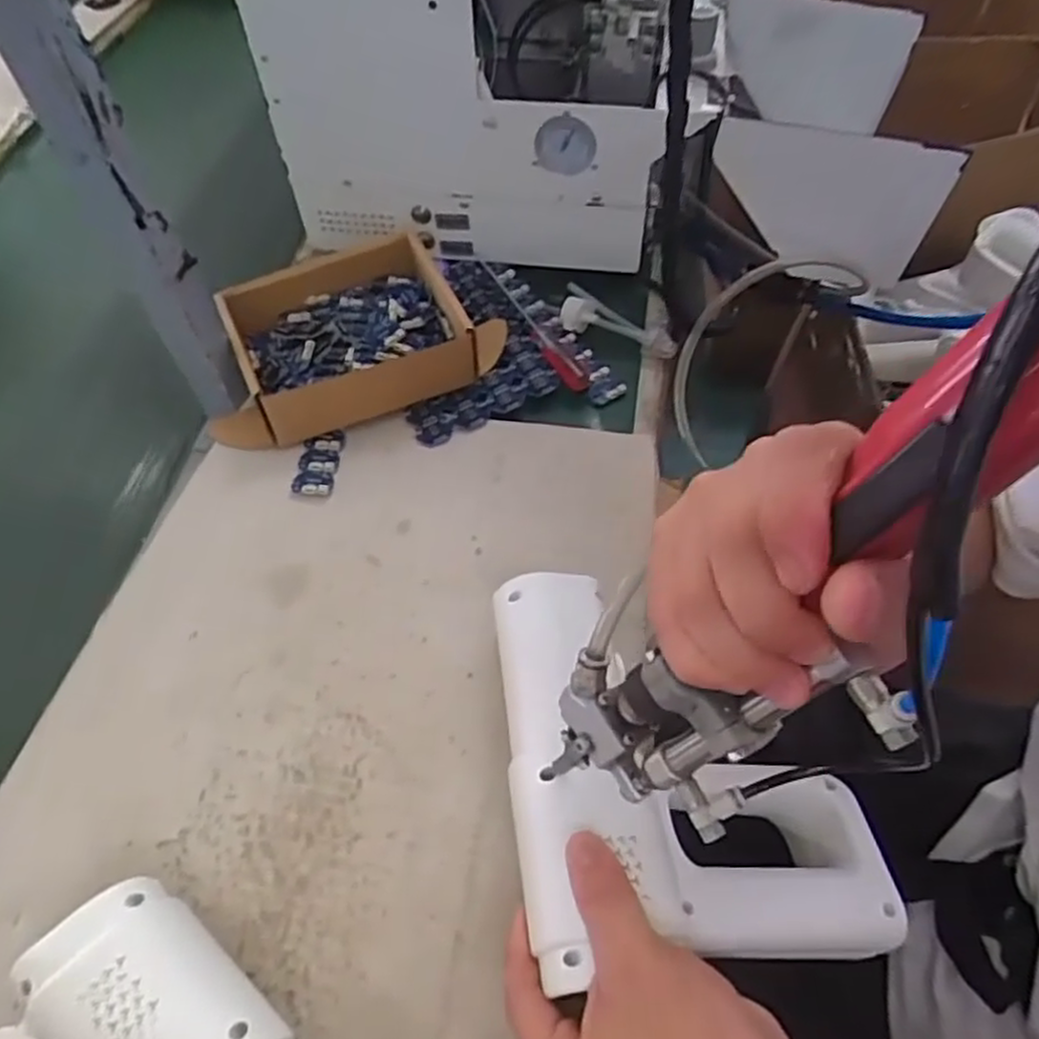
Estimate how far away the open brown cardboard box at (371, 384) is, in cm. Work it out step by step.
Edge pixels: (209, 422), (506, 326)
True size across the line of sight: about 24.8 cm
Size in pixels = sqrt((506 - 209)^2 + (422 - 326)^2) = 312 px
Focal length: about 750 px
Depth = focal length * true size / size in pixels = 750 * 24.8 / 312 = 59.6 cm
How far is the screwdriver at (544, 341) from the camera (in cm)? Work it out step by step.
Edge pixels: (478, 261), (589, 383)
True size across the line of sight: about 13.7 cm
Size in pixels = sqrt((589 - 478)^2 + (383 - 261)^2) = 165 px
Depth = focal length * true size / size in pixels = 750 * 13.7 / 165 = 62.3 cm
